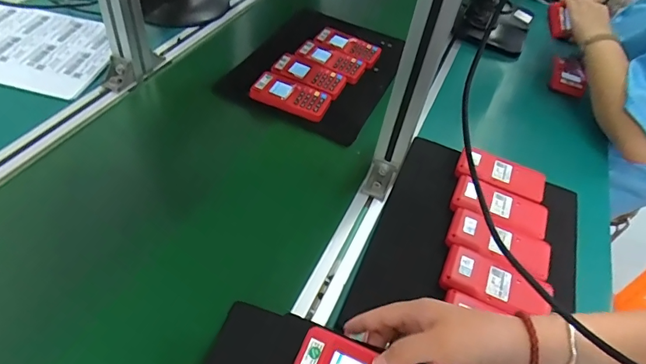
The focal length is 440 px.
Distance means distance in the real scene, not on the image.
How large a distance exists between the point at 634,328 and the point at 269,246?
56.7cm

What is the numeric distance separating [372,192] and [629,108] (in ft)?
1.313

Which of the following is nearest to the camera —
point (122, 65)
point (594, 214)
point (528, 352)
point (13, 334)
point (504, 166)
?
point (528, 352)

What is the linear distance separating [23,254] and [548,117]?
2.779ft

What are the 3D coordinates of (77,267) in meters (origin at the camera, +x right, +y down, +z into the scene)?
(-0.315, 0.110, 0.560)

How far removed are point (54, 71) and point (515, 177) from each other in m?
0.718

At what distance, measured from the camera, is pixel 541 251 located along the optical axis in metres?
0.530

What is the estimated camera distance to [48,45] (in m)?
0.723

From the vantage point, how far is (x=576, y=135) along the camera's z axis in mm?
791

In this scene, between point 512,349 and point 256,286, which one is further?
point 256,286

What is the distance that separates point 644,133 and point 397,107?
38.3cm

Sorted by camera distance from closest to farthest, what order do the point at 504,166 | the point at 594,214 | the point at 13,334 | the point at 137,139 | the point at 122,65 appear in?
the point at 13,334, the point at 504,166, the point at 122,65, the point at 137,139, the point at 594,214

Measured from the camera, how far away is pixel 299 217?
761mm

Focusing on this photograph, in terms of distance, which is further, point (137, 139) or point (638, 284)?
point (638, 284)

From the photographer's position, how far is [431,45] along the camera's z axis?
3.169 feet

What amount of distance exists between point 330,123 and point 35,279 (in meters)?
0.458

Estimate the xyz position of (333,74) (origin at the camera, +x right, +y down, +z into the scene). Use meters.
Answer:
(0.019, -0.187, 0.756)

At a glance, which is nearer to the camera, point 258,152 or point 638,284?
point 258,152

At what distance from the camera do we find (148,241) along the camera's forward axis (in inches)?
30.57

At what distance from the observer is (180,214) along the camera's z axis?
0.782m

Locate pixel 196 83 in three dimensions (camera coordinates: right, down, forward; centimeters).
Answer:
(-20.8, -16.2, 71.9)

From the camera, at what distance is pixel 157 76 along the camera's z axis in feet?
2.378

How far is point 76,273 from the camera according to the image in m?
0.555
